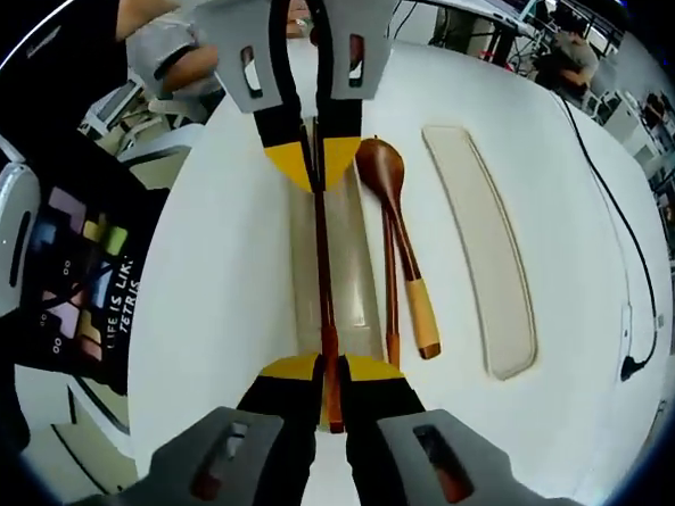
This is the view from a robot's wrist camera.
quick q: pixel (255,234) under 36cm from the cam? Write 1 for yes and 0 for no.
1
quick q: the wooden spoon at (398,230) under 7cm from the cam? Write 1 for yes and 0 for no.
0
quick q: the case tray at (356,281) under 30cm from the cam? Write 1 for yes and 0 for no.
1
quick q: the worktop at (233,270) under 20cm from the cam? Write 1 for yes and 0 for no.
1
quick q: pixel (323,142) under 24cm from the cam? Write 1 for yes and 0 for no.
1
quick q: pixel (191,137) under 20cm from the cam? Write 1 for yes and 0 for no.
0
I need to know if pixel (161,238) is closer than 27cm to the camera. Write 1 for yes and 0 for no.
1
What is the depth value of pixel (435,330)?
Approximately 14.5cm
